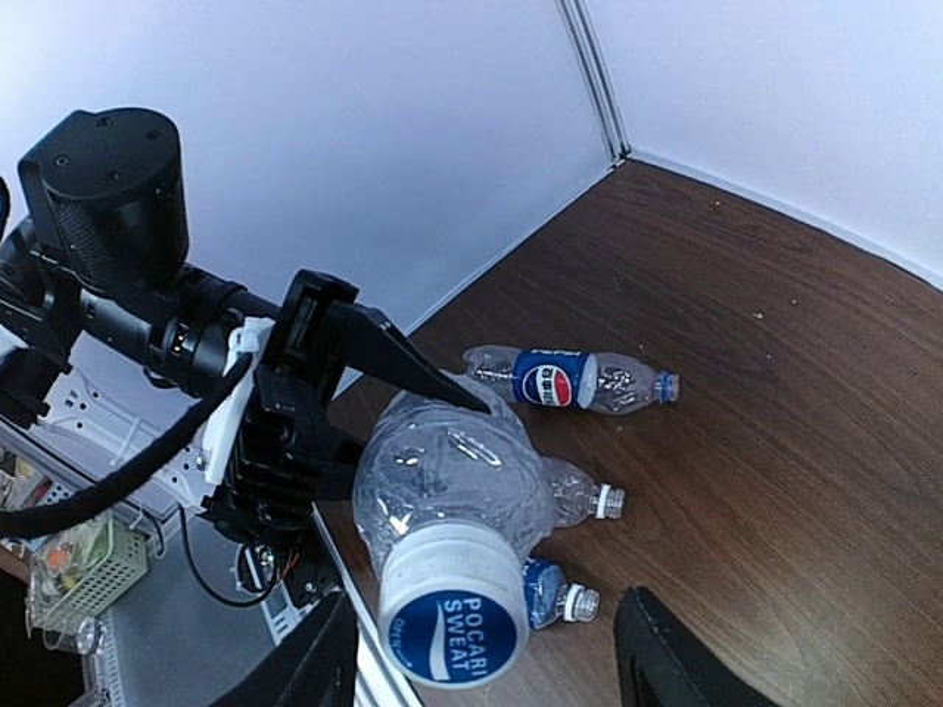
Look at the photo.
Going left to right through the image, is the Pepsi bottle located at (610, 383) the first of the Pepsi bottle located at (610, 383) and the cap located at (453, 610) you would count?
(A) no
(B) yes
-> A
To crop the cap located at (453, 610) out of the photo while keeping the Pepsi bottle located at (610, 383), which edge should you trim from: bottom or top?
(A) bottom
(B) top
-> A
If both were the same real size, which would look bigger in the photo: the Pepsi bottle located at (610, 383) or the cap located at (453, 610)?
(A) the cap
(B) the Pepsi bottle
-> A
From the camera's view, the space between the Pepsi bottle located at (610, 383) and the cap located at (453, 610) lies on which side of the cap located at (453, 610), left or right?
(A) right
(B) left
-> A
